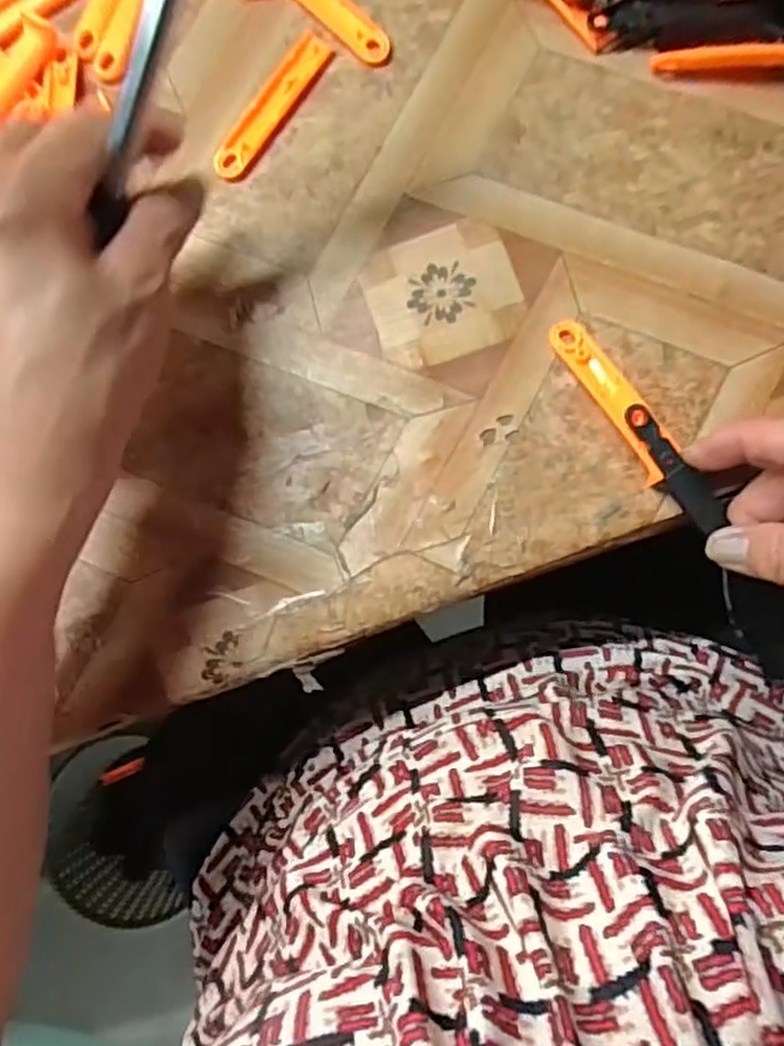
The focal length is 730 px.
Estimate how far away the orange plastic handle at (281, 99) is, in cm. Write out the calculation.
Edges: (323, 38), (220, 178)
Real span ≈ 7.8 cm
Span in pixels = √((323 - 220)² + (178 - 38)²) = 174 px
Depth = focal length × real span / span in pixels = 730 × 7.8 / 174 = 32.7 cm
